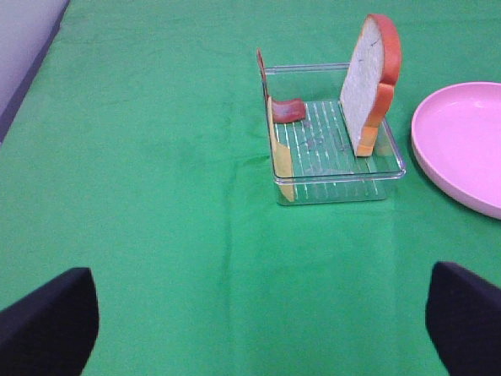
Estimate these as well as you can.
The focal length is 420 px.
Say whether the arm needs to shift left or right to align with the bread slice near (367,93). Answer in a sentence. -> For the bread slice near (367,93), it's right.
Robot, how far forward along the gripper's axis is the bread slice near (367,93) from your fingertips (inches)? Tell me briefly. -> 13.6 inches more.
